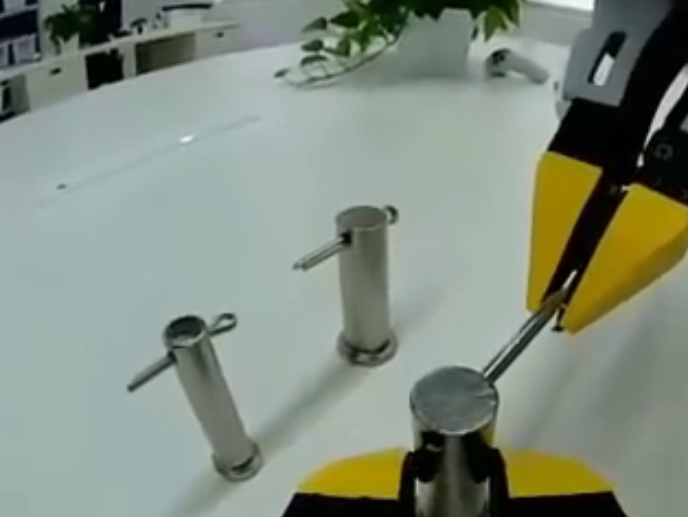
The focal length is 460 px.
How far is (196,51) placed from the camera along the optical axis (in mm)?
2876

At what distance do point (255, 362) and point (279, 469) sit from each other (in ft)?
0.19

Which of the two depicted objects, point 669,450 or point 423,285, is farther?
point 423,285

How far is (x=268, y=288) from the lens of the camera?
25.1cm

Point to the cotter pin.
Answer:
[513, 345]

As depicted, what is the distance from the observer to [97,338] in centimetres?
21.7

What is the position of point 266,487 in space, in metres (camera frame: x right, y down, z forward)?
(-0.031, 0.079, 0.149)

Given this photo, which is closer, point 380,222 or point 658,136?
point 658,136

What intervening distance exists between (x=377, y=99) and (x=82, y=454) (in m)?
0.57

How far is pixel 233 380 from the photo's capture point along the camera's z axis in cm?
19.4

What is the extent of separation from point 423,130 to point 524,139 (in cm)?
11.1

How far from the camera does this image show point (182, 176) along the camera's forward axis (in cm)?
39.5

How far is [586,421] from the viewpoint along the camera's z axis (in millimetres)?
160

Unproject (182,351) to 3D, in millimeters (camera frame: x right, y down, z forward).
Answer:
(-45, 25, 120)

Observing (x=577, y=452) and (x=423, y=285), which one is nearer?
(x=577, y=452)

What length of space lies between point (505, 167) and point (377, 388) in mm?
280

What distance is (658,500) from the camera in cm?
12.2

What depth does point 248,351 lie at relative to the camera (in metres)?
0.21
